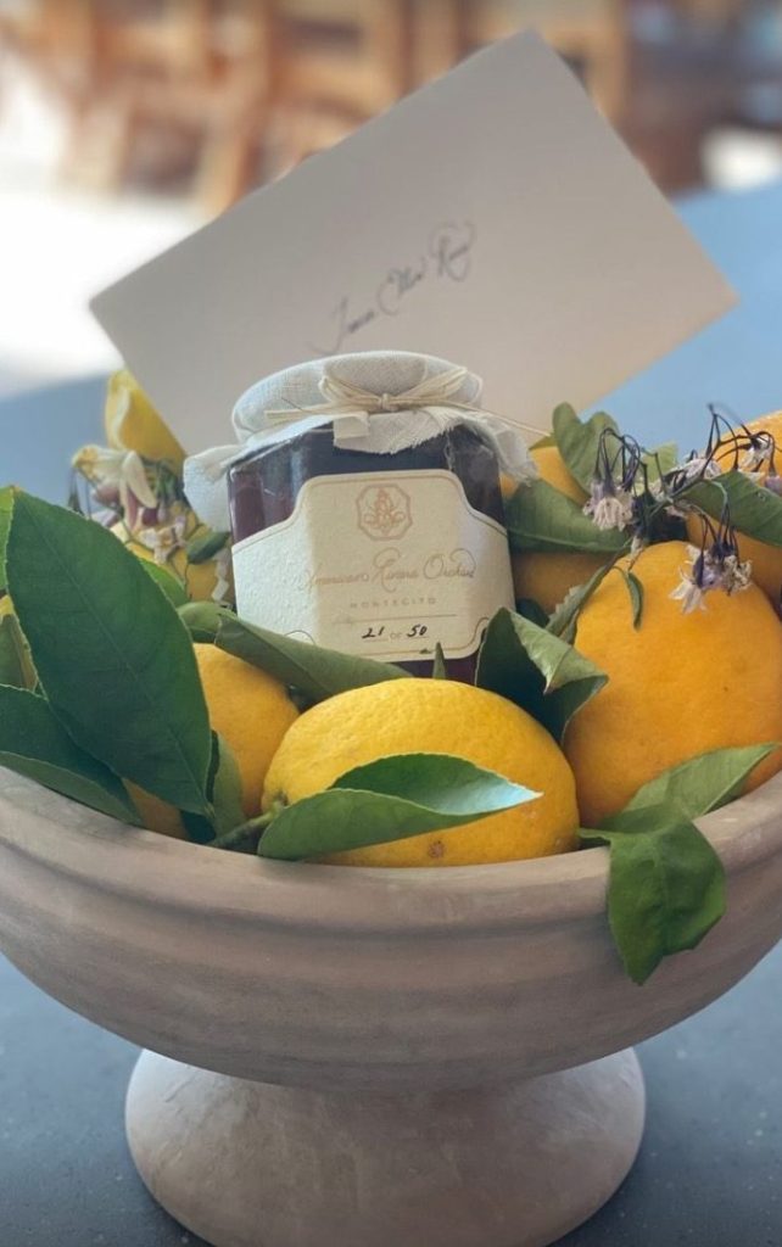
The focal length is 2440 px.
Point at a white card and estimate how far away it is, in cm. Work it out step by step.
Location: (431, 257)
Opposite edges: (102, 322), (671, 212)
Apparent size = sqrt((671 - 102)^2 + (322 - 212)^2) = 580 px
Real size ≈ 19.0 cm
Depth = focal length * real size / apparent size = 2440 * 19.0 / 580 = 79.9 cm
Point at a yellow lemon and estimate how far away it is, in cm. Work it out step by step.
Location: (435, 733)
Opposite edges: (289, 731), (575, 803)
Apparent size = sqrt((575 - 289)^2 + (803 - 731)^2) = 295 px
Real size ≈ 7.3 cm
Depth = focal length * real size / apparent size = 2440 * 7.3 / 295 = 60.4 cm
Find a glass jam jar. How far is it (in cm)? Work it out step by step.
Location: (372, 540)
Opposite edges: (229, 498), (512, 580)
Apparent size = sqrt((512 - 229)^2 + (580 - 498)^2) = 295 px
Real size ≈ 8.0 cm
Depth = focal length * real size / apparent size = 2440 * 8.0 / 295 = 66.2 cm
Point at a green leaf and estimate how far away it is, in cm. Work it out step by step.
Location: (110, 652)
Opposite edges: (22, 495), (197, 811)
Apparent size = sqrt((197 - 22)^2 + (811 - 495)^2) = 361 px
Real size ≈ 8.8 cm
Depth = focal length * real size / apparent size = 2440 * 8.8 / 361 = 59.5 cm
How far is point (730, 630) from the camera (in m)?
0.639
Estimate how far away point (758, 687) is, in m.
0.635
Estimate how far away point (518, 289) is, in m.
0.804
